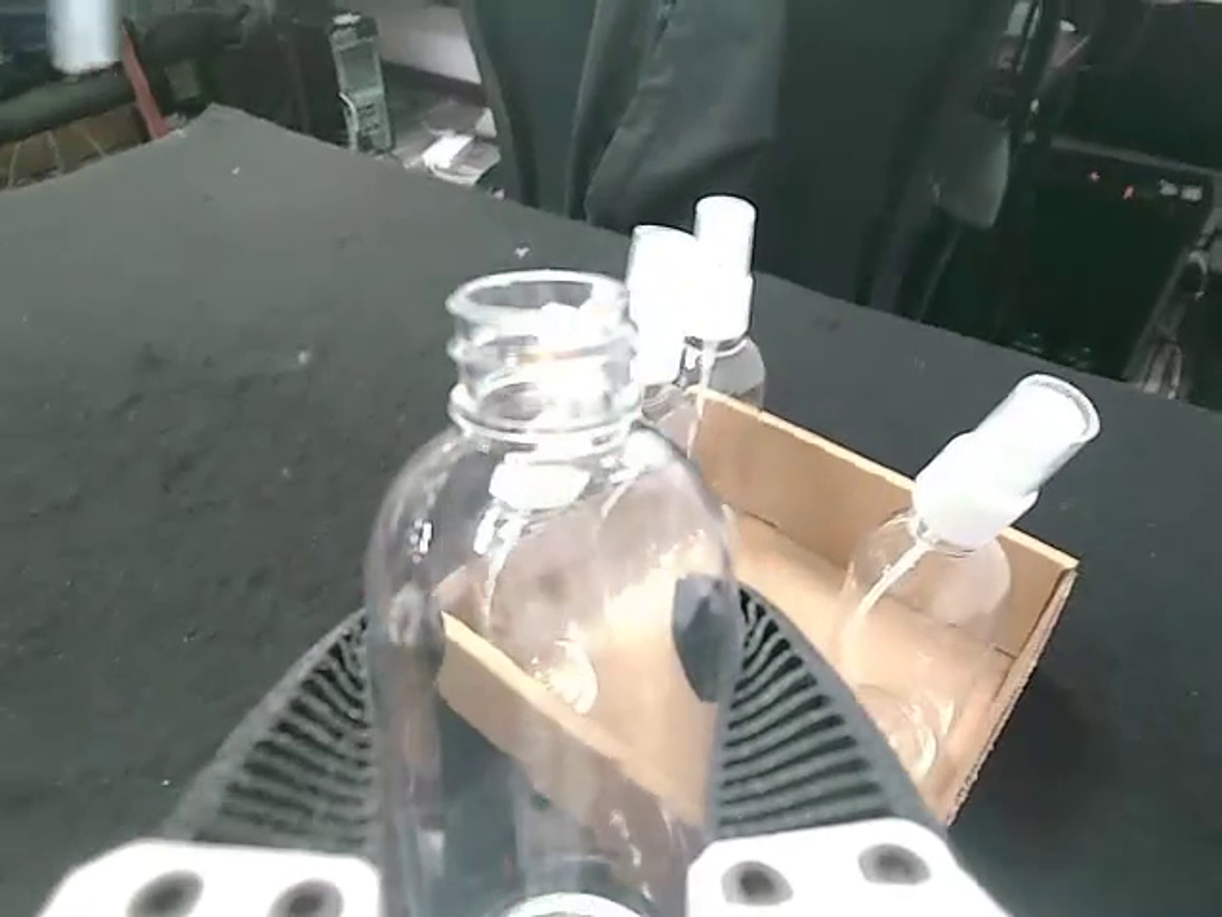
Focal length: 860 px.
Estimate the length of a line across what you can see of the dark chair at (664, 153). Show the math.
Real span ≈ 39.7 cm
Edges: (503, 153), (944, 153)
Span in pixels = 944 − 503 = 441 px
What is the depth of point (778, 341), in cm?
43.1
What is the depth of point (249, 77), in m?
1.86
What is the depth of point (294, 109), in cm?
199.8
